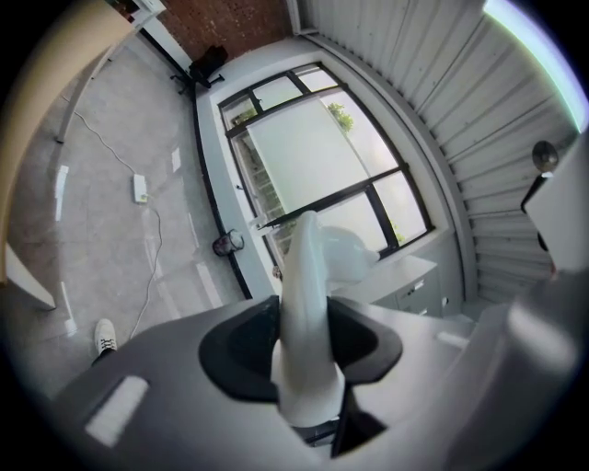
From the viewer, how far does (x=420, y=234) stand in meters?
1.42

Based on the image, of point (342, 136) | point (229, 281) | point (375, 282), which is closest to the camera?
point (375, 282)

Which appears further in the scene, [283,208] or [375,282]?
[283,208]

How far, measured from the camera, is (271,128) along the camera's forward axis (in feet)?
5.82

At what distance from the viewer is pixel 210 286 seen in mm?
1078

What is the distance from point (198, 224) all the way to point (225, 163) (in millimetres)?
811

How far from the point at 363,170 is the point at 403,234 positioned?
3.113ft

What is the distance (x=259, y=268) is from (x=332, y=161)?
1560mm

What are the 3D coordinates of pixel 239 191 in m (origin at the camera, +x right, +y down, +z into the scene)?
(-0.687, -0.466, 1.579)

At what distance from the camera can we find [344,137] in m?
1.64

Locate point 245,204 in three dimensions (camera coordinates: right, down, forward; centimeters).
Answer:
(-61.8, -30.9, 160.1)

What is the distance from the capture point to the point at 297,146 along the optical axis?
1720mm

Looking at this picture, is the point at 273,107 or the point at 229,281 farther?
the point at 273,107

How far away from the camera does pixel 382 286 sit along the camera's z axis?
0.95 m

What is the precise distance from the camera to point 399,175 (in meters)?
1.50

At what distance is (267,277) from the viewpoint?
54.82 inches

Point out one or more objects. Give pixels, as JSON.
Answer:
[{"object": "soap dish", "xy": [313, 304]}]

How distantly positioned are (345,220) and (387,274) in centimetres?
78.0
